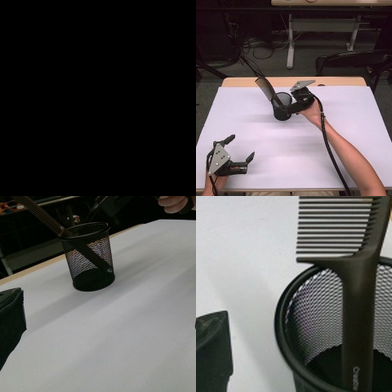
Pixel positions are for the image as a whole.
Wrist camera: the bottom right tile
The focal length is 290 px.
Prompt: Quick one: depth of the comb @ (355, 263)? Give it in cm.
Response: 9.2cm

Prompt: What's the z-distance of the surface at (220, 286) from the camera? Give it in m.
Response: 0.303m

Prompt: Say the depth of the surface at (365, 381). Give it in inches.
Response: 4.2in

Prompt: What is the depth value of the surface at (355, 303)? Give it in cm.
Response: 9.6cm

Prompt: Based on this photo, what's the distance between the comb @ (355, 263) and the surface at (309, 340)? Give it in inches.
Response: 4.4in

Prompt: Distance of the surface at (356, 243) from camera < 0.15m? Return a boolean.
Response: true

